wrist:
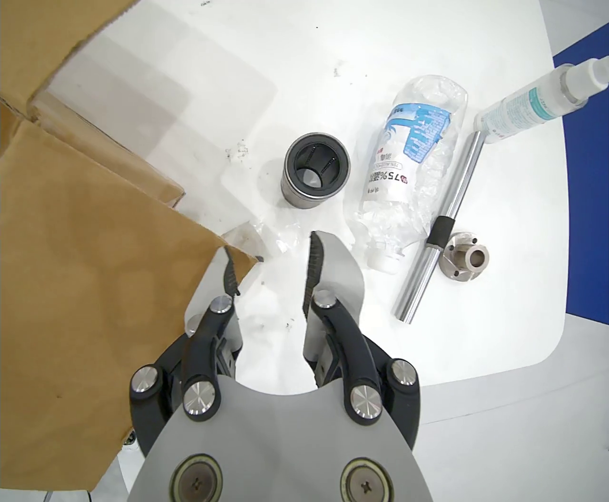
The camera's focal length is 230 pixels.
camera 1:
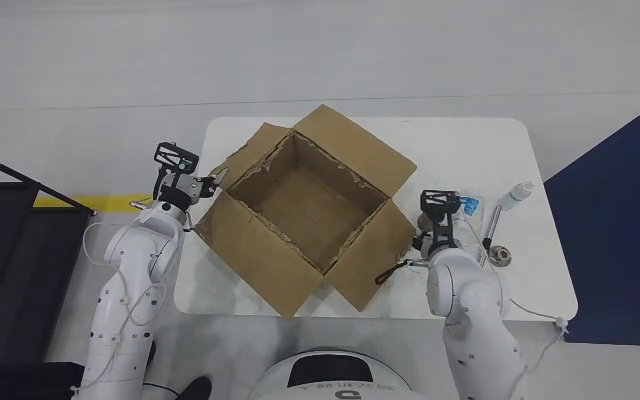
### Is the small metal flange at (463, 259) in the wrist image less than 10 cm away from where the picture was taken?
no

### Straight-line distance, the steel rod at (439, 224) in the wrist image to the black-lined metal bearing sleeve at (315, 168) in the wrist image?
about 15.1 cm

